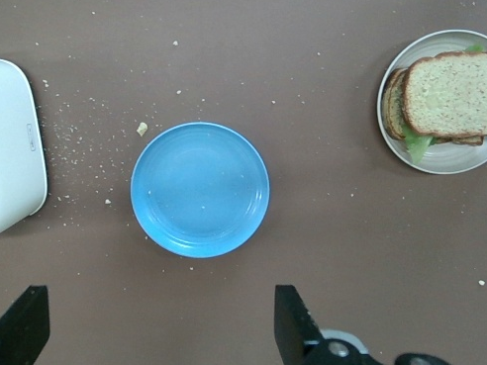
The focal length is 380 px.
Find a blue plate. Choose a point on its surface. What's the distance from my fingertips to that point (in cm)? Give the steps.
Where the fingertips would meet: at (163, 293), depth ~ 16.4 cm
Blue plate: at (200, 183), depth ~ 56.3 cm
Forward = object depth - fingertip depth = 56.3 - 16.4 = 39.9 cm
Right of the fingertips ~ 2.9 cm
Down from the fingertips ~ -1.1 cm
Total distance = sqrt(forward**2 + right**2 + down**2) = sqrt(39.9**2 + 2.9**2 + (-1.1)**2) = 40.0 cm
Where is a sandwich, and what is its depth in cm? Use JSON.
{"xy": [439, 100], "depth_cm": 48.4}
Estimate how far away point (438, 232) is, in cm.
56.7
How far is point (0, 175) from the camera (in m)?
0.433
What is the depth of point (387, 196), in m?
0.563
